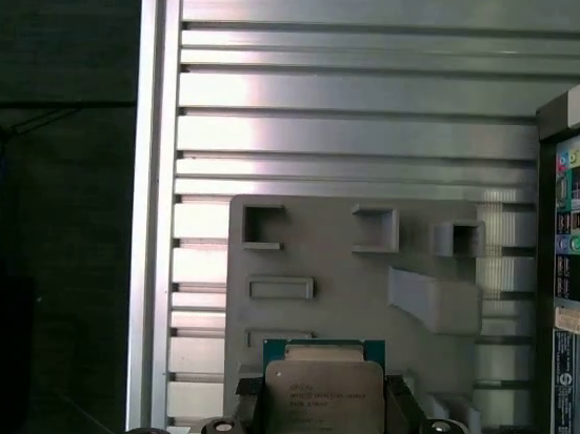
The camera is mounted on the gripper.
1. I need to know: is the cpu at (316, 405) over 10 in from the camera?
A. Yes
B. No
B. No
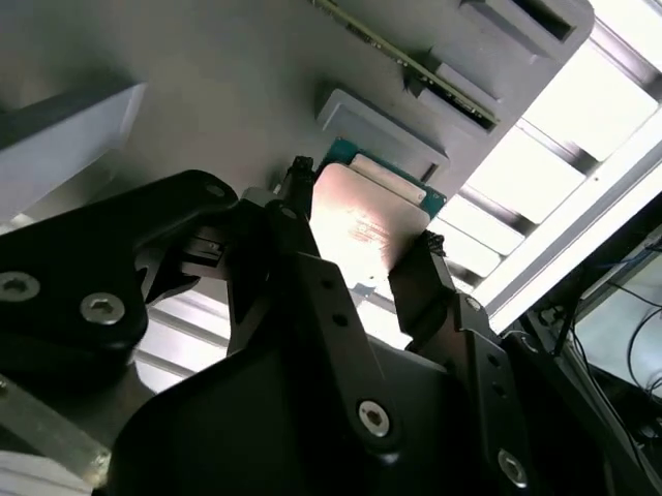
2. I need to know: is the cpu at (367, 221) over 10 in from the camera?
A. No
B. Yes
A. No
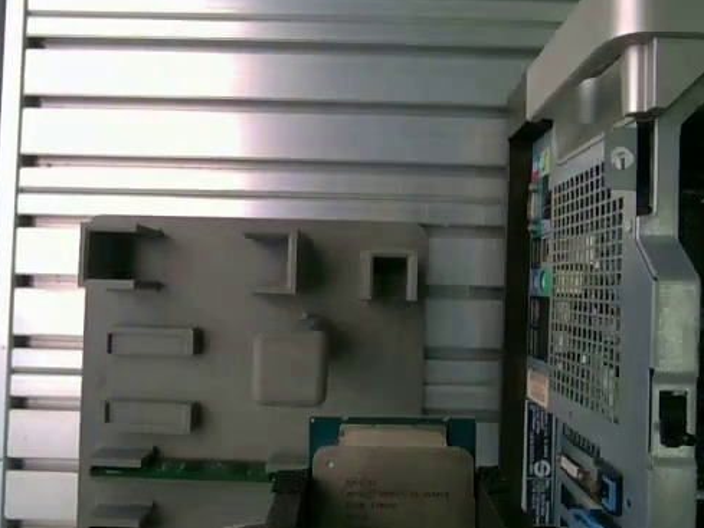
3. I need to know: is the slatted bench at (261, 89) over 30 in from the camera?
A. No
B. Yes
A. No
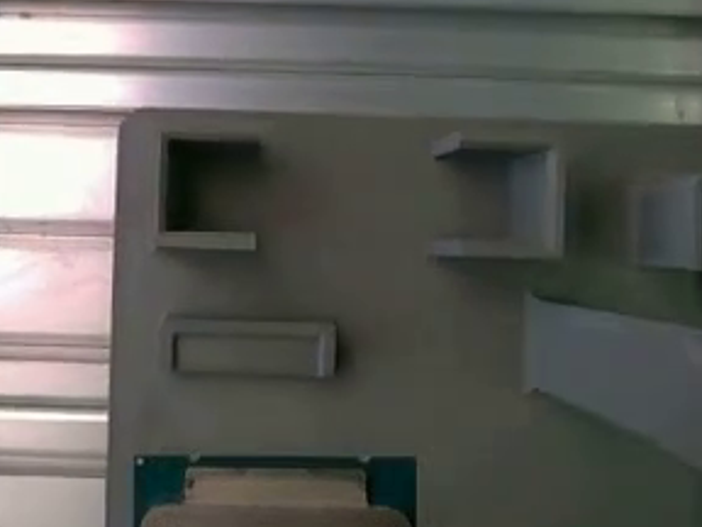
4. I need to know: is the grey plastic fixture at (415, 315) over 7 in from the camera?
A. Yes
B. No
A. Yes
